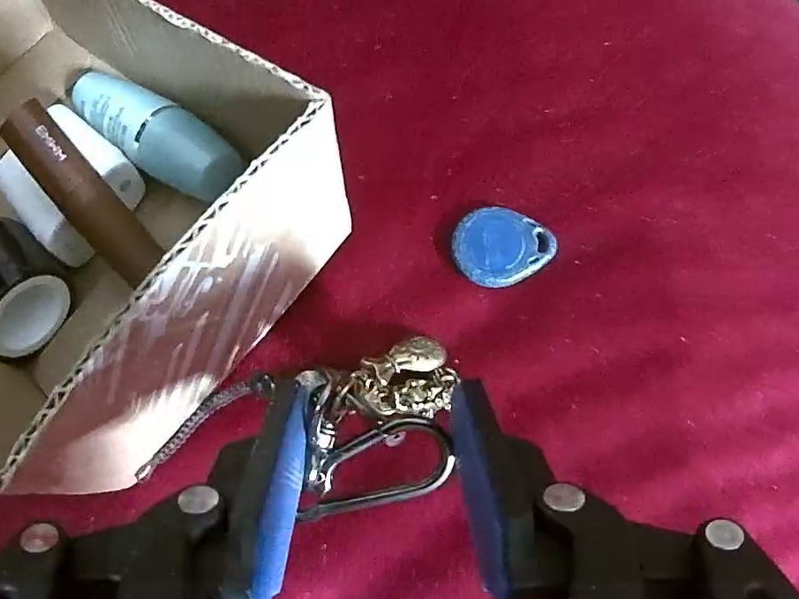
An instruction says 'move ___ from the blue plastic key fob to reach the glossy black tape roll' in the camera's view. Which word would make it wrong, left or right?
Right.
When the wrist drifts left in the image from above the blue plastic key fob, is it going away from or toward the brown cylinder at (82, 191)?
Toward.
After a horizontal flip of the picture, would the keychain sit further to the left or right than the brown cylinder at (82, 191)?
Left.
Does moving the keychain rightward, as the camera sees it, eat into the gap between it and the glossy black tape roll?
No.
Calling sorted(objects, key=lambda o: o.y) on pixel coordinates with y pointing down, which is last, the pale blue bottle at (152, 137) or the keychain?
The keychain.
